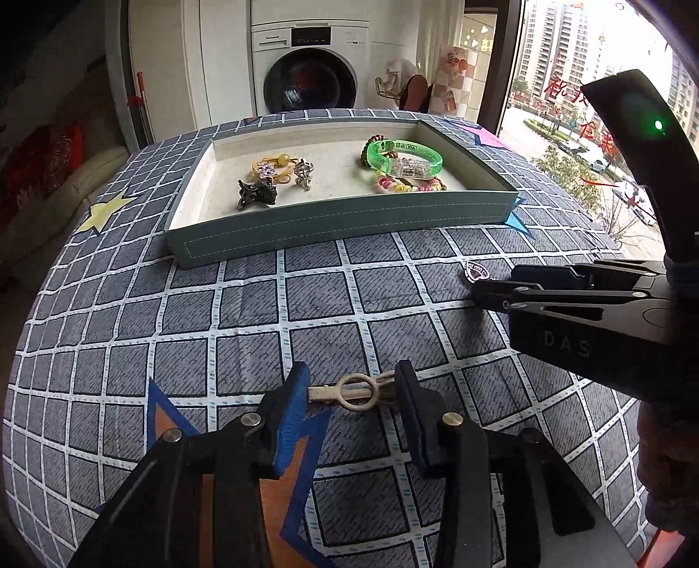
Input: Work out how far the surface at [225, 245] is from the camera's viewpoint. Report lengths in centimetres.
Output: 17 cm
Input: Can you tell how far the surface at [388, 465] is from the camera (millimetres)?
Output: 104 mm
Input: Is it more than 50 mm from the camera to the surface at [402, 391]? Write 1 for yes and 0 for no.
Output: 1
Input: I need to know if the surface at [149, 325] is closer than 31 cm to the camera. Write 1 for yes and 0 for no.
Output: 1
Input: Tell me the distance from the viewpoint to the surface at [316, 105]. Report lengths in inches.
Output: 42 in
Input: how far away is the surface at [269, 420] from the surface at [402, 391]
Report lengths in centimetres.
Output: 5 cm
